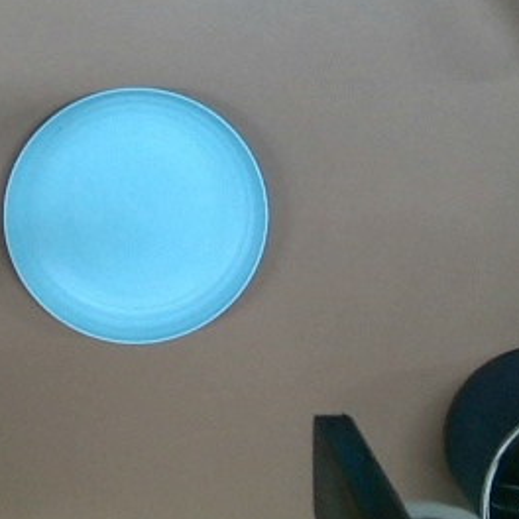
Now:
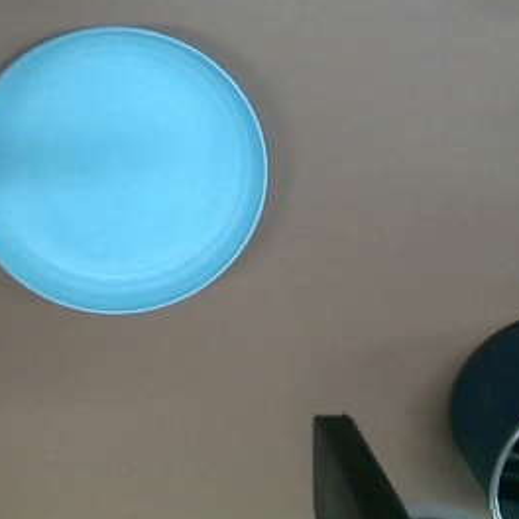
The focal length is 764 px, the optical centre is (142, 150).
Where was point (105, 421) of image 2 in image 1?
[125, 452]
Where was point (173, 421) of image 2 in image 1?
[189, 452]
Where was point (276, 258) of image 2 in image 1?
[278, 294]
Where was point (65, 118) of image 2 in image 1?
[92, 168]
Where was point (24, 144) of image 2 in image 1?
[56, 191]
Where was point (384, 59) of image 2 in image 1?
[366, 116]
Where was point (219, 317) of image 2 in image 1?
[228, 350]
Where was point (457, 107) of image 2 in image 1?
[431, 156]
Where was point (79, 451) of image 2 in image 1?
[101, 482]
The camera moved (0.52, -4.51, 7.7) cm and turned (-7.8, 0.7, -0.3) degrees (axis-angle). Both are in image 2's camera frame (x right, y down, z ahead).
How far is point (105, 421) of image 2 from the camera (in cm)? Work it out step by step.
Match in image 1: (125, 452)
Lens distortion: small
Without the rotation = (125, 452) rotated by (7.8, -0.7, 0.3) degrees = (115, 337)
Shift in y = 337 − 421 = -84 px
Pixels from centre = 337 − 150 = 187 px
Depth = (focal length × move down − pixels from centre × move ahead) / shift = (764 × (-4.51) − 187 × 7.7) / (-84) = (-3445.64 − 1439.9) / (-84) = -4885.54 / (-84) = 58.2 cm
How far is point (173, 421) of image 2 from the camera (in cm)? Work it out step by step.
Match in image 1: (189, 452)
Lens distortion: small
Without the rotation = (189, 452) rotated by (7.8, -0.7, 0.3) degrees = (177, 337)
Shift in y = 337 − 421 = -84 px
Pixels from centre = 337 − 150 = 187 px
Depth = (focal length × move down − pixels from centre × move ahead) / shift = (764 × (-4.51) − 187 × 7.7) / (-84) = (-3445.64 − 1439.9) / (-84) = -4885.54 / (-84) = 58.2 cm
